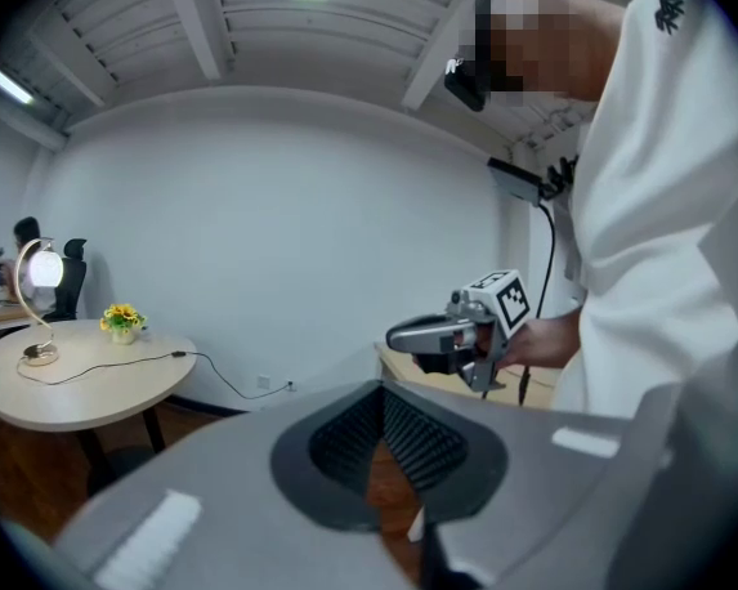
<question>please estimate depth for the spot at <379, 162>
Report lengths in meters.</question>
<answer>roughly 1.283 m</answer>
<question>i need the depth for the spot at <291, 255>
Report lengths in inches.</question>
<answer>roughly 47.1 in</answer>
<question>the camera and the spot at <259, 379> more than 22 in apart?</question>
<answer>yes</answer>
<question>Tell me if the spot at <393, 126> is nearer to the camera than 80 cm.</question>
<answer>no</answer>
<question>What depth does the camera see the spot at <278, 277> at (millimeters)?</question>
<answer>roughly 1185 mm</answer>
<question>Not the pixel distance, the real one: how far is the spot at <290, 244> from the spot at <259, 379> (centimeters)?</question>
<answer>roughly 95.8 cm</answer>
